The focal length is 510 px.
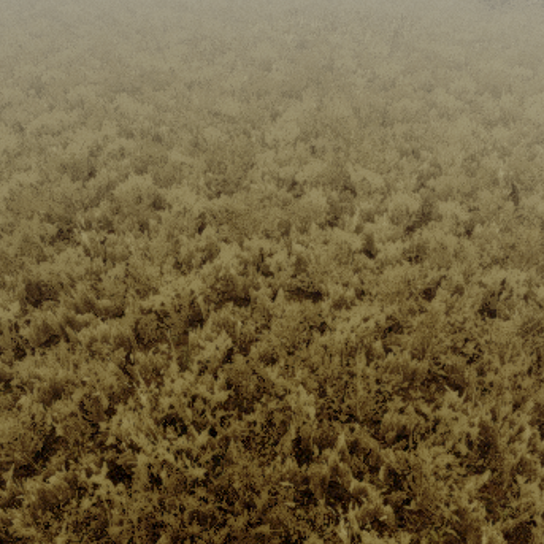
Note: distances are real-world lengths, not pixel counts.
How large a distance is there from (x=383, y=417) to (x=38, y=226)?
454 cm

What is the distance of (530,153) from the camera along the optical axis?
27.6 ft

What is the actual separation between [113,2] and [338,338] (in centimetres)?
2207

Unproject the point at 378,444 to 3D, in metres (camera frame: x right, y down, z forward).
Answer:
(0.82, 1.35, 3.83)

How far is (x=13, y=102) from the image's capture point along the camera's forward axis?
1062cm

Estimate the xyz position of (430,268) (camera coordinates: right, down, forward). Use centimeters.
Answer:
(181, -2, 576)

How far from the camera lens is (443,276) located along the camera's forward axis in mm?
5858

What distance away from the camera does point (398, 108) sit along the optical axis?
982cm

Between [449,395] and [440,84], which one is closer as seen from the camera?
[449,395]

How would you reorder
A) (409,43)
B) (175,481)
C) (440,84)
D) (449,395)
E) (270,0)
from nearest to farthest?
1. (175,481)
2. (449,395)
3. (440,84)
4. (409,43)
5. (270,0)

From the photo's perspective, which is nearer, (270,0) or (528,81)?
(528,81)

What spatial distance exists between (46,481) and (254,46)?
47.1 ft

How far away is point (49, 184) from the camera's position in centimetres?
780

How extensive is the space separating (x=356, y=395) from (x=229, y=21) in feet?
55.9

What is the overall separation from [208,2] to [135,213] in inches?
704

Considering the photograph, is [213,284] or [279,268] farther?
[279,268]

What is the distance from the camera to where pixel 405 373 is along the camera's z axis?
4.63 metres

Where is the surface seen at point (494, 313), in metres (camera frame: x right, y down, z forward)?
(2.44, 0.47, 5.52)

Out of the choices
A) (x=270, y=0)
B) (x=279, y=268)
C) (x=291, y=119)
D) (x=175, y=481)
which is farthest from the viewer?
(x=270, y=0)

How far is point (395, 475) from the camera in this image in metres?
3.89

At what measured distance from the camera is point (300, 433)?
12.8 ft

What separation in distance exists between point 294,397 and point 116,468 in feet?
5.11

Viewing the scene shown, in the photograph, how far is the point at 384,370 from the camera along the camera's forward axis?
4590 millimetres
